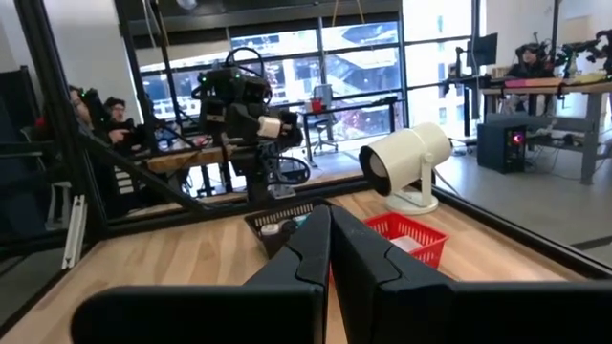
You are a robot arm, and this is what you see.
Point column 176, row 46 appears at a camera distance of 372 cm.
In camera coordinates, point column 67, row 108 has a depth of 61 cm.
Seen from the camera, point column 199, row 17 lies at a depth of 370 cm.
The camera's distance to point column 477, row 99 comes out to 373 cm.
